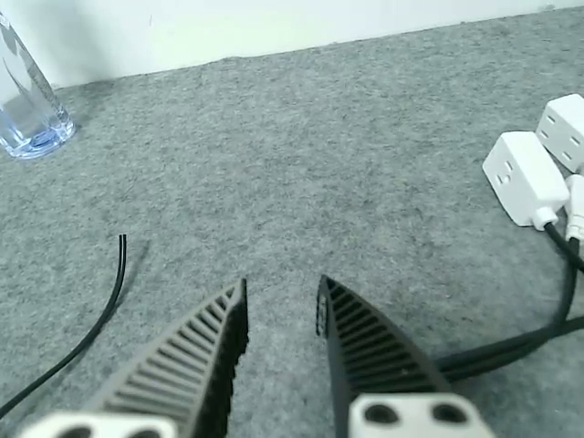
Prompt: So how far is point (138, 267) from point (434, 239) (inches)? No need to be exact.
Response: Straight line: 7 in.

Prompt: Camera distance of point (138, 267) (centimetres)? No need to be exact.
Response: It's roughly 26 cm from the lens.

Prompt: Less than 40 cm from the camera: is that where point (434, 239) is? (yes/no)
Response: Yes

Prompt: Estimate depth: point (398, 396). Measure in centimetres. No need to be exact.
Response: It's roughly 8 cm from the lens.

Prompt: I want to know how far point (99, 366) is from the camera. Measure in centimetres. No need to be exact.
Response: The depth is 21 cm.

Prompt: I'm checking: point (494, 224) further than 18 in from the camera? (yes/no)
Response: No

